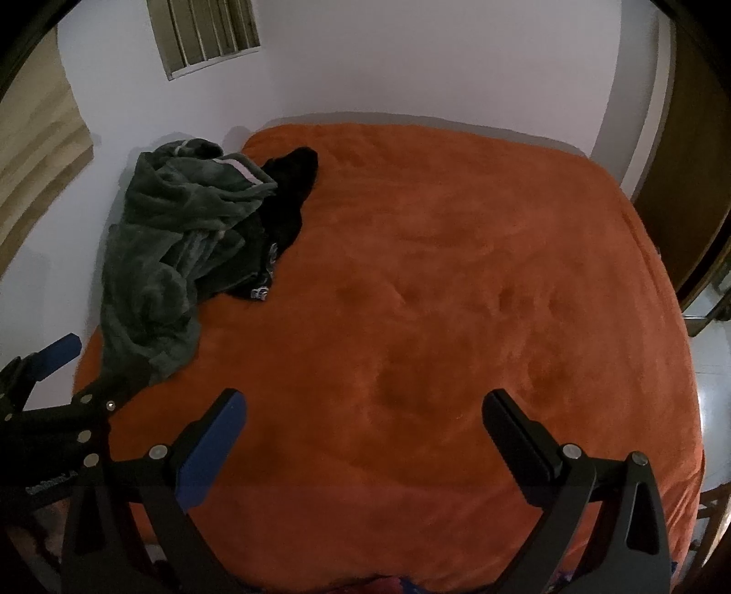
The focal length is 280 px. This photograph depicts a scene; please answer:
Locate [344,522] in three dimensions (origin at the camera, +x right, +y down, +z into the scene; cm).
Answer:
(-2.5, 27.8, 28.9)

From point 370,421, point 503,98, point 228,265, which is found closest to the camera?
point 370,421

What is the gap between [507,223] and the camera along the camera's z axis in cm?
56.6

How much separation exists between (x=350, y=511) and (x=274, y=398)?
199mm

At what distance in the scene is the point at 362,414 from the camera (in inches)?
14.82

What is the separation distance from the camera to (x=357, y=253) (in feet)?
1.775

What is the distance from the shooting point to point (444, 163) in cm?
72.9

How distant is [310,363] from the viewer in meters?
0.423

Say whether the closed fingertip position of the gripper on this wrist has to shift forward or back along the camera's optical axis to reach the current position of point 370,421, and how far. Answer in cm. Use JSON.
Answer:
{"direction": "forward", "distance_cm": 24.0}

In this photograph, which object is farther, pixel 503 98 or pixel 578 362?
pixel 503 98

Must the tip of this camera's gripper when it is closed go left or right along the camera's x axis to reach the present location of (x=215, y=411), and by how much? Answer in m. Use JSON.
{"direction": "left", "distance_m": 0.058}

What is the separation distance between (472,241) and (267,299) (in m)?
0.425

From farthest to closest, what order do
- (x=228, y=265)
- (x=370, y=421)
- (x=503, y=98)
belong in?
1. (x=503, y=98)
2. (x=228, y=265)
3. (x=370, y=421)

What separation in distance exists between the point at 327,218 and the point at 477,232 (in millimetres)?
332

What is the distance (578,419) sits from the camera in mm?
326

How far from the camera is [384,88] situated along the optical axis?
0.933 metres

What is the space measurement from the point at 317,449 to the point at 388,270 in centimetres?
32.9

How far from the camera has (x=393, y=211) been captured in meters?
0.609

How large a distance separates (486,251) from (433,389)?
30.8 centimetres

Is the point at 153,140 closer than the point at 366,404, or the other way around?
the point at 366,404

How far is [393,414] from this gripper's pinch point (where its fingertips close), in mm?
273

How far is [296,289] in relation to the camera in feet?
1.652

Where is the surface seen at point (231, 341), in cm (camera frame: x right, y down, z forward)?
(-23.4, 5.7, 45.6)

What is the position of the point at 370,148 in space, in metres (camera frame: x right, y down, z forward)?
(0.021, -0.506, 0.788)

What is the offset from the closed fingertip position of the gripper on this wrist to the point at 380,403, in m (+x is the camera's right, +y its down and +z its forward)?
(0.023, 0.098, 0.255)

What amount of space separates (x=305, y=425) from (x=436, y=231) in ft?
1.470

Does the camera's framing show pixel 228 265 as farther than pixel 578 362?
Yes
